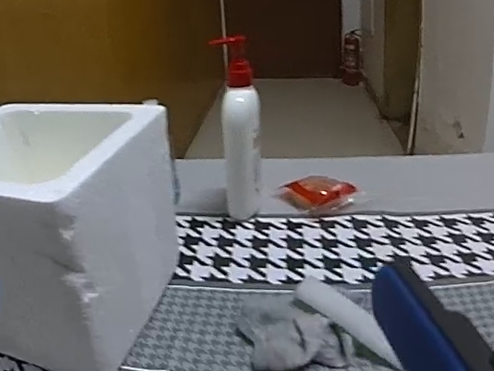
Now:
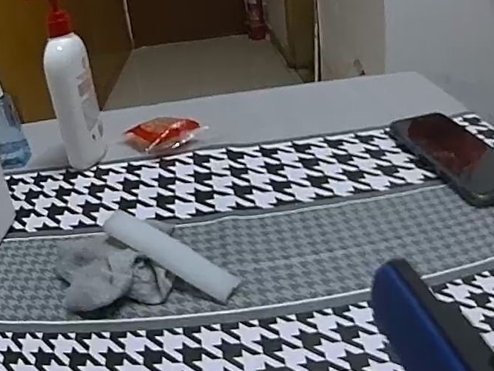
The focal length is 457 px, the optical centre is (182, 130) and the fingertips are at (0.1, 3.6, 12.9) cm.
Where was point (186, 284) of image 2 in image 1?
[367, 350]
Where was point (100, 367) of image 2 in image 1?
out of view
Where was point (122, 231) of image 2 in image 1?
[311, 296]
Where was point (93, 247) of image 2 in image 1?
[278, 308]
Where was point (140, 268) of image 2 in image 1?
[328, 334]
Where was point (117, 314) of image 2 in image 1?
out of view
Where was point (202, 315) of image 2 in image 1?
out of view
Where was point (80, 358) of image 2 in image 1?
out of view
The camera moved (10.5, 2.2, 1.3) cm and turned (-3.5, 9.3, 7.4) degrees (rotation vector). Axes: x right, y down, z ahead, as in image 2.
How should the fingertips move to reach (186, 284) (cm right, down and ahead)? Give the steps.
In image 1: (367, 350)
Lens distortion: too large to triangulate
Depth: about 31.8 cm
Right of the camera: about 0.3 cm
Down from the camera: about 11.1 cm
From the fingertips = (right, down, depth) - fingertips = (0.3, 11.1, 31.8) - (0.1, 3.6, 12.9) = (0.2, 7.5, 18.9) cm
Would the fingertips close on that exact spot? no
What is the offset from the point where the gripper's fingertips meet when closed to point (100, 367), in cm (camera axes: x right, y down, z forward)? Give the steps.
In image 1: out of view, so can't triangulate
Depth: about 25.5 cm
Right of the camera: about -5.1 cm
Down from the camera: about 14.8 cm
From the fingertips = (right, down, depth) - fingertips = (-5.1, 14.8, 25.5) - (0.1, 3.6, 12.9) = (-5.2, 11.2, 12.6) cm
Would the fingertips close on that exact spot? no
